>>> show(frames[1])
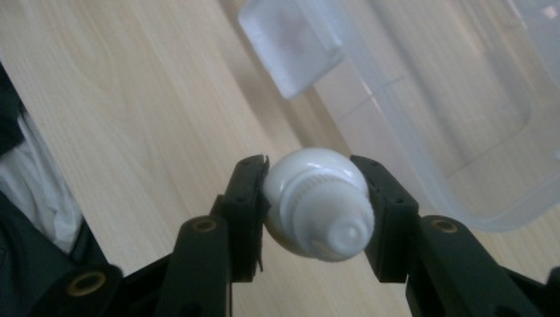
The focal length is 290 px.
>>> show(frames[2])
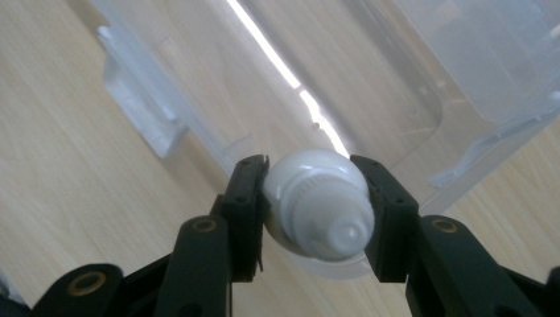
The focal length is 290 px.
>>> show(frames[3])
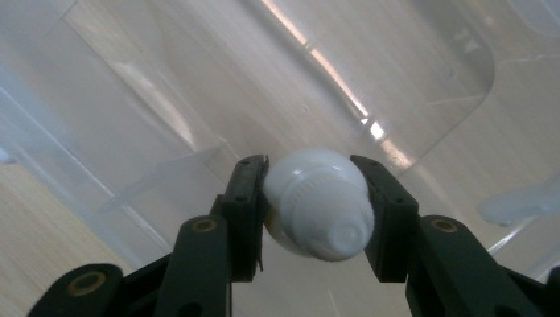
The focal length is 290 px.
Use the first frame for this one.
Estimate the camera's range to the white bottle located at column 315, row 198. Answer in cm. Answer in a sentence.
From the look of it, the white bottle located at column 315, row 198 is 7.3 cm from the camera.

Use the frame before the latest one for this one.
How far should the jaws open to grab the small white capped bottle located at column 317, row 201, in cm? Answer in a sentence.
The width across the small white capped bottle located at column 317, row 201 works out to 2.8 cm.

